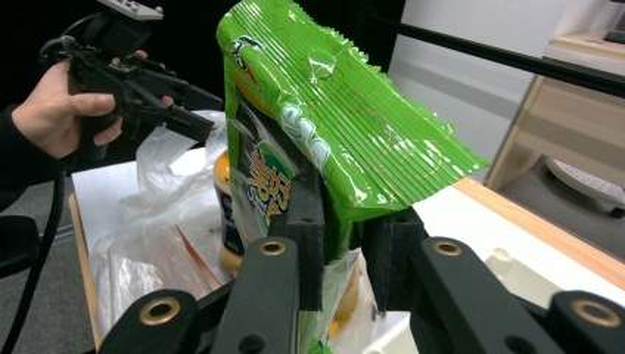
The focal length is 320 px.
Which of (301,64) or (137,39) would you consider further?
(137,39)

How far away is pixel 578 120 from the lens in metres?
1.18

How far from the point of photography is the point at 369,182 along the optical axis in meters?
0.08

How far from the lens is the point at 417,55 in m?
1.52

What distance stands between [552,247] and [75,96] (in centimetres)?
58.0

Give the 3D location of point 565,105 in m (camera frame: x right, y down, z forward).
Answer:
(0.951, -0.267, 1.193)

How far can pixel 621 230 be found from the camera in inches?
55.15

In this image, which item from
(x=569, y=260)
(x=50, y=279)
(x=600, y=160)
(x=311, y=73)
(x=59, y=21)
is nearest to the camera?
(x=311, y=73)

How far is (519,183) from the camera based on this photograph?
165.3 cm

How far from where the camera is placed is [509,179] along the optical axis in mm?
1632

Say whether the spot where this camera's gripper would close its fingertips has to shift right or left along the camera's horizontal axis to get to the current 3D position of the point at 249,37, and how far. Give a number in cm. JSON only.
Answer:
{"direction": "left", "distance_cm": 3.2}

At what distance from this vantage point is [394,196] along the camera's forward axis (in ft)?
0.26

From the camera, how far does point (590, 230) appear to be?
138.6cm

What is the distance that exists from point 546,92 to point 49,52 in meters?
1.49

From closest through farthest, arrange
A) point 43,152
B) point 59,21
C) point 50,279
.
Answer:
point 43,152 < point 59,21 < point 50,279

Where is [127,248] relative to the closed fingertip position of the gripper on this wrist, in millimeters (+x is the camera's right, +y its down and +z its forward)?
(-172, 57, 169)

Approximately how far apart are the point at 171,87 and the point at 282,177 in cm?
27.8

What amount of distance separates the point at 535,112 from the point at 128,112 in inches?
57.36

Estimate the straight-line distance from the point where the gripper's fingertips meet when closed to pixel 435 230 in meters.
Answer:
0.36

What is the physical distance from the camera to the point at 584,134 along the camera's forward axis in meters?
1.18

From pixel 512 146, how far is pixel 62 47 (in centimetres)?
155.8

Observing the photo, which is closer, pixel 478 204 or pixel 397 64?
pixel 478 204

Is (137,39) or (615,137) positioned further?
(615,137)

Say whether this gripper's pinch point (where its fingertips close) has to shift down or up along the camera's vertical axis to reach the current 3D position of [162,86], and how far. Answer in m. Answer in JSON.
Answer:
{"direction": "up", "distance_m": 0.103}

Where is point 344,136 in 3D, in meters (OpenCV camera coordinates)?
(0.009, -0.011, 0.090)

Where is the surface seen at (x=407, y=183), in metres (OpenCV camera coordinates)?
(0.024, 0.002, 0.081)

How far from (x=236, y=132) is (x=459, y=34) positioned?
1478 millimetres
